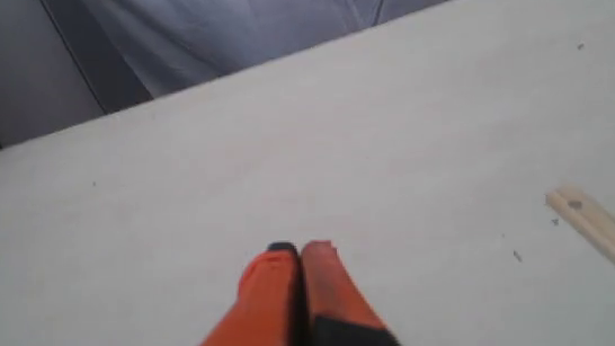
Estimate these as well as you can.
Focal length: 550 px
I need the approach-axis distance from the fingertips to the stick at (603, 232). [cm]
Looks like 18.9 cm.
From the wrist camera, does the stick at (603, 232) show up left or right of the gripper?
Right.
